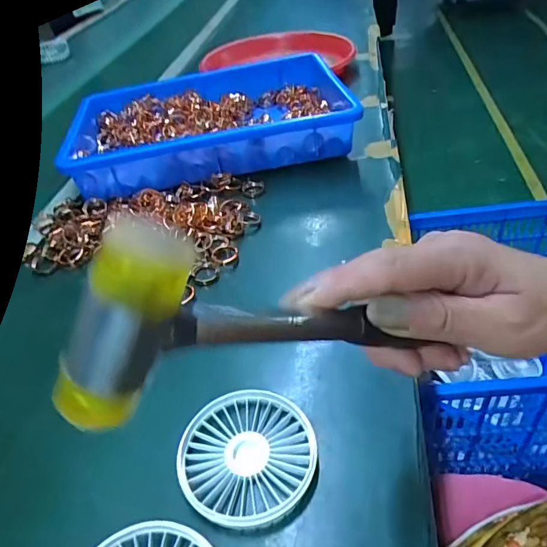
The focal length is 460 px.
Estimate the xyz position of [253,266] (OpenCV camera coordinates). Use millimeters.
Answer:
(-20, -8, 457)

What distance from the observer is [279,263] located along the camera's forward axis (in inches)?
18.32

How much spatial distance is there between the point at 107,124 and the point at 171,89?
10.5 centimetres

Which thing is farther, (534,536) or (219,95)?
(219,95)

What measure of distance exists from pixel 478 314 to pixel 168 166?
43.2 centimetres

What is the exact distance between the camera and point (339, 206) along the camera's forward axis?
20.38 inches

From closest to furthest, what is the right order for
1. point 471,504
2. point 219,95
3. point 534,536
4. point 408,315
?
point 408,315 → point 534,536 → point 471,504 → point 219,95

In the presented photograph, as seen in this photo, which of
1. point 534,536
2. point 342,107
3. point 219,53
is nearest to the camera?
point 534,536

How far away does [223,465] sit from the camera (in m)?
0.294

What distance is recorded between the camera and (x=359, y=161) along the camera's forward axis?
571 mm

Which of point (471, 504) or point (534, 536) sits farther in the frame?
point (471, 504)

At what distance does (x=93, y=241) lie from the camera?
49.0 cm

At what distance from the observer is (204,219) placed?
18.87 inches

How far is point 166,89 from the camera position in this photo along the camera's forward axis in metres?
0.659

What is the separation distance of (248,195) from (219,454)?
1.038ft

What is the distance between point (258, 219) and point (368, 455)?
0.276m

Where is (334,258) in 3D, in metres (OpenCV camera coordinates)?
(0.062, -0.016, 0.466)

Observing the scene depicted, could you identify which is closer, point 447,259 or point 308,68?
point 447,259

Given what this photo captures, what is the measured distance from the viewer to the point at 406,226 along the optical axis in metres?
0.473

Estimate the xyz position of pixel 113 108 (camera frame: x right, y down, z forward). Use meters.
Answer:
(-0.235, -0.242, 0.666)

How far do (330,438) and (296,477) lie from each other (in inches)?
1.36

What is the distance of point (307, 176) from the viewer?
551 mm

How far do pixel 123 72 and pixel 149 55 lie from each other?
0.124 metres
